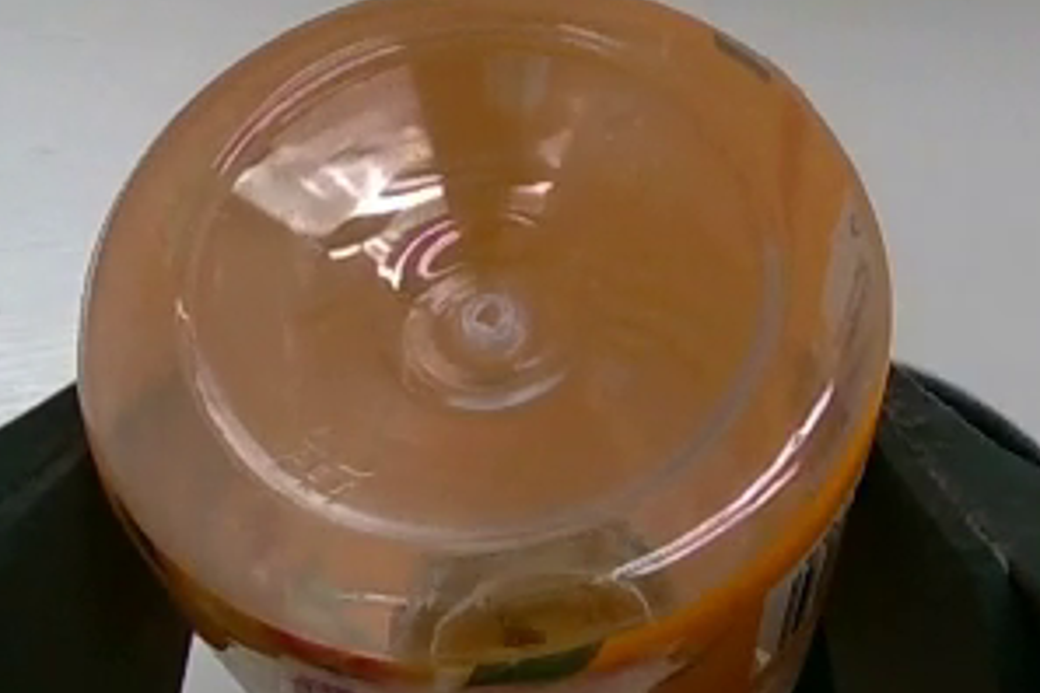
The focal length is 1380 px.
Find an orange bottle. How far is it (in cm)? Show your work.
Location: (491, 302)
Endpoints: (90, 291), (842, 513)
Apparent size = √((842 − 90)² + (513 − 291)²) = 784 px
Physical size ≈ 6.0 cm
Distance from the camera = focal length × physical size ÷ apparent size = 1380 × 6.0 ÷ 784 = 10.6 cm
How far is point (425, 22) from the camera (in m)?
0.123
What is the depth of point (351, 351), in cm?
10.4
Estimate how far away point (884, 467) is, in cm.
10.8
